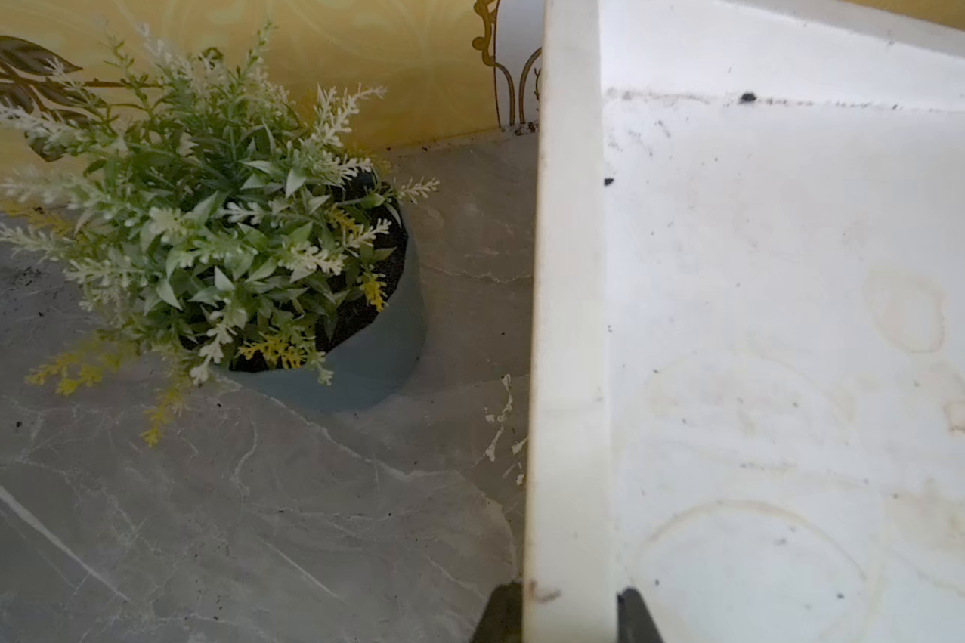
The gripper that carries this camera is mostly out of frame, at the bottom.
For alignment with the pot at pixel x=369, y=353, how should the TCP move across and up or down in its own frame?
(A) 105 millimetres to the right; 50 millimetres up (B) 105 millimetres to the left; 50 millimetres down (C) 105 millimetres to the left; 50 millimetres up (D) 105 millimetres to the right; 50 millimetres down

B

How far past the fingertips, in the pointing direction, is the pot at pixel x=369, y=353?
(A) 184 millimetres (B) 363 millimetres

A

